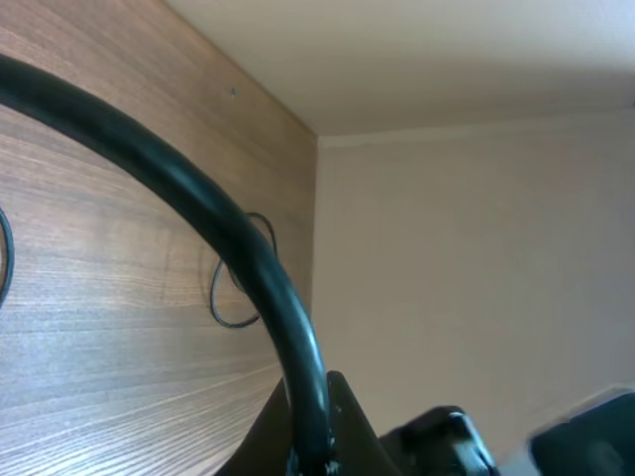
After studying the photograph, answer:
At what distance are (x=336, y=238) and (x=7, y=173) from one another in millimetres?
668

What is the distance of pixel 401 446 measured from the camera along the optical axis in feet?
0.49

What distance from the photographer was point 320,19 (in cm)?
57.0

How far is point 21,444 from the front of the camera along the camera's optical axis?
0.38 metres

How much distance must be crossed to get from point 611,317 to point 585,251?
0.12m

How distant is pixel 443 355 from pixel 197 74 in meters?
0.66

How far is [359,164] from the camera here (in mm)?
948

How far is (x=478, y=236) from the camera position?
838mm

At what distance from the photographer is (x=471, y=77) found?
0.70 metres

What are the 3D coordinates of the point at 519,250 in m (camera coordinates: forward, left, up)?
(0.808, -0.381, -0.024)

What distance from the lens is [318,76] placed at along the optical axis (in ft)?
2.36

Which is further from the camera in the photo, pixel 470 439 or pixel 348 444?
pixel 470 439

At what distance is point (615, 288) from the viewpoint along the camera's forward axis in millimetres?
744

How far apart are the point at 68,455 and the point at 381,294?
0.62 m

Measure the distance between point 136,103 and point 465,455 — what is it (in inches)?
19.77

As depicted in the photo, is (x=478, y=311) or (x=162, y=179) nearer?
(x=162, y=179)

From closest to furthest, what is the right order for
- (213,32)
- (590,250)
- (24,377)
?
(24,377) < (213,32) < (590,250)

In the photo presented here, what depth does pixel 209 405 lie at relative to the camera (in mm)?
626

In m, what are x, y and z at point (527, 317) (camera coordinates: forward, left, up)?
(0.791, -0.388, -0.148)

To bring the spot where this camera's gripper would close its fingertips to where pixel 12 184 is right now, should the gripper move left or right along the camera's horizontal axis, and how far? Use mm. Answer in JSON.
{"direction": "left", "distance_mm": 265}

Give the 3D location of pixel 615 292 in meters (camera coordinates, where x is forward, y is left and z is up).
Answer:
(0.743, -0.522, -0.096)

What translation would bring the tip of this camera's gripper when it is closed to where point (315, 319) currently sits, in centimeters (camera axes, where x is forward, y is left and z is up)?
(86.5, 0.4, -14.8)

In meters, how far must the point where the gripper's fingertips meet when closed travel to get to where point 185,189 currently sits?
0.06

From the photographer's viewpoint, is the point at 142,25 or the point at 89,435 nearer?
the point at 89,435

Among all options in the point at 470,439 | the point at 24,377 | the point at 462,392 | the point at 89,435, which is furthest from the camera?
the point at 462,392

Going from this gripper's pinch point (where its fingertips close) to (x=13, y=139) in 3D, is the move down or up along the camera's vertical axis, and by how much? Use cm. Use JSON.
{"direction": "up", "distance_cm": 12.0}

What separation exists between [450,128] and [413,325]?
0.41 meters
